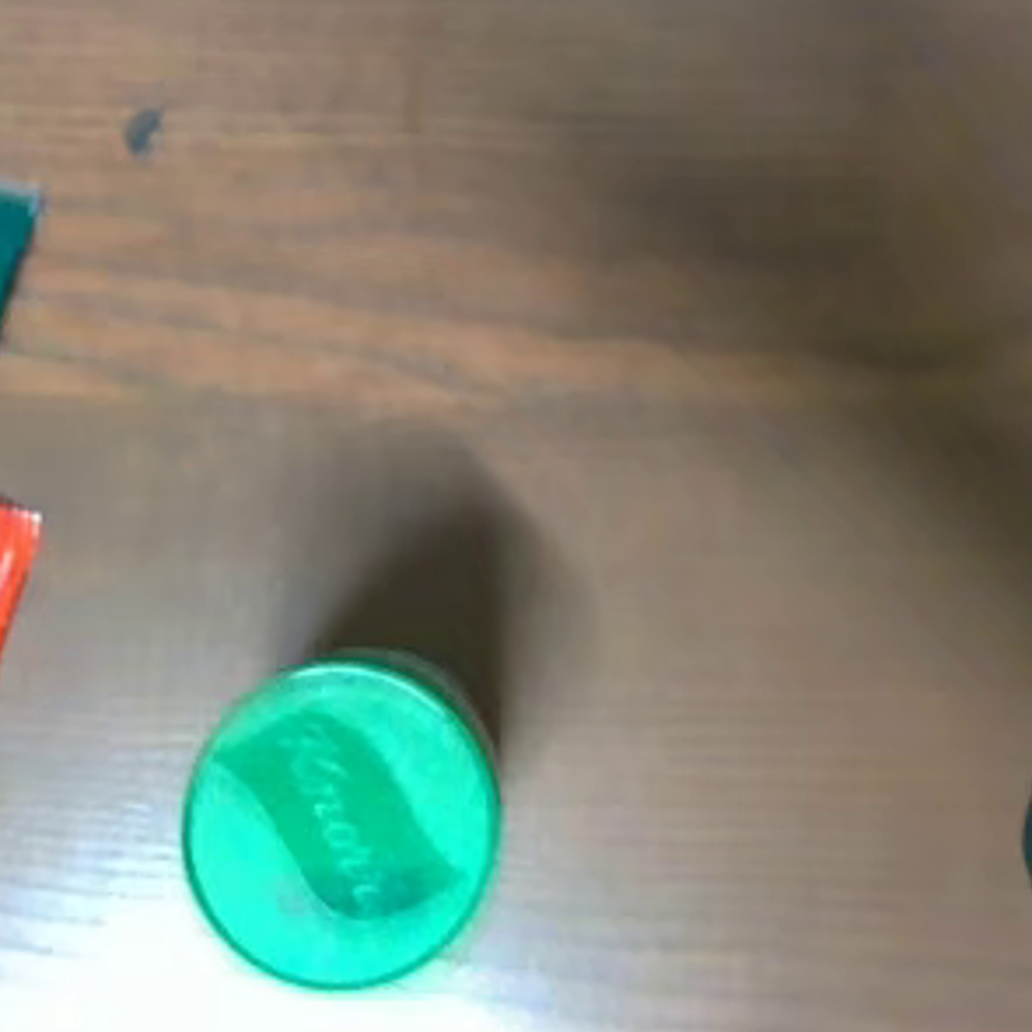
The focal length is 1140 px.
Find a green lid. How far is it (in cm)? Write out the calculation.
Position in the image: (341, 834)
Edge pixels: (341, 659), (341, 988)
Size in pixels = 988 - 659 = 329 px
True size ≈ 6.2 cm
Distance from the camera = focal length × true size / size in pixels = 1140 × 6.2 / 329 = 21.5 cm
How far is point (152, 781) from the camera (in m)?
0.315
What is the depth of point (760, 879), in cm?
30.4
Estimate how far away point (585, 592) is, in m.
0.319
